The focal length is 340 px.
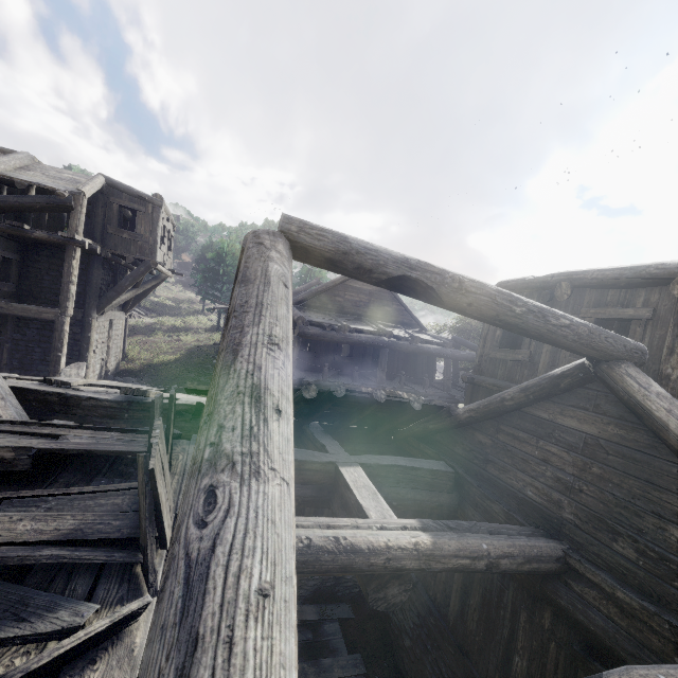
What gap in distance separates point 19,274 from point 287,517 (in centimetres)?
1794

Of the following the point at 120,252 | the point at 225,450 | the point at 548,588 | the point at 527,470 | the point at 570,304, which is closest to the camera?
the point at 225,450

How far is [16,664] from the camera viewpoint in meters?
1.69

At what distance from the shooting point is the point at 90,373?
14898mm

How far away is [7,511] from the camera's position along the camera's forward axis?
2.48m

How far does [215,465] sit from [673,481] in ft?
15.9

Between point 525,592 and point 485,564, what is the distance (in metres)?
1.67

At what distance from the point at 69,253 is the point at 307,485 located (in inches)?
504

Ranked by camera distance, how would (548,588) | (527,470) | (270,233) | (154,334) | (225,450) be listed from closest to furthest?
(225,450), (270,233), (548,588), (527,470), (154,334)

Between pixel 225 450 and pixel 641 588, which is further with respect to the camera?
pixel 641 588

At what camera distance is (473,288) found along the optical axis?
12.8ft

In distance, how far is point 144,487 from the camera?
2369mm

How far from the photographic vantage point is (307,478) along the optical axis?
5.45m

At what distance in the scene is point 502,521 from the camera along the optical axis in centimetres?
525

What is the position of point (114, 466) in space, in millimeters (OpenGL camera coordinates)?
(-2550, -1453, -3857)

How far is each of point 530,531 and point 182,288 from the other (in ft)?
259

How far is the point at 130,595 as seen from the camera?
2217 mm

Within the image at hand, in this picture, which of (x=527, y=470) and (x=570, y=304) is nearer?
(x=527, y=470)

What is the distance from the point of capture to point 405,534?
3842mm

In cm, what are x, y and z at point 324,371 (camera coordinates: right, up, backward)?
(-65, -146, -1533)

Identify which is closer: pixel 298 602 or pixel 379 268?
pixel 379 268

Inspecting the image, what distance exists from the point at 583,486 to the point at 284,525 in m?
4.88

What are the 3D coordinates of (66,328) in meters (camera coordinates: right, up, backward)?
(-10.03, 0.37, -12.46)
